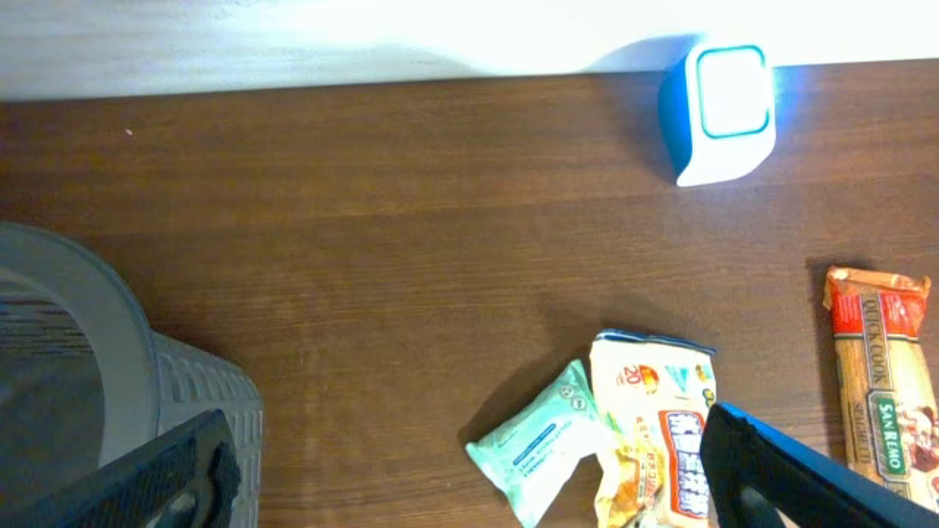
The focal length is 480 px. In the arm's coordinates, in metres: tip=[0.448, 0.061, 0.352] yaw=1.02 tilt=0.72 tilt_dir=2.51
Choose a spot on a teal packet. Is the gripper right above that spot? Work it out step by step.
Teal packet: pixel (525, 455)
Going straight down, the gripper lands at: (441, 401)
Offset right in the picture ≈ 0.074 m
Offset up in the picture ≈ -0.044 m
Picture right, in the arm's axes = (cos(yaw), sin(yaw)) = (cos(1.02), sin(1.02)) = (0.523, 0.852)
Picture up, in the arm's axes = (-sin(yaw), cos(yaw)) = (-0.852, 0.523)
Move = offset right × picture right + offset up × picture up = 0.074 × (0.523, 0.852) + (-0.044) × (-0.852, 0.523) = (0.076, 0.040) m
Target = tip + move = (0.448, 0.061) + (0.076, 0.040) = (0.524, 0.101) m
Length of the move = √(0.076² + 0.040²) = 0.086 m
Lined up (within 0.02 m)? 0.086 ≥ 0.02, so no
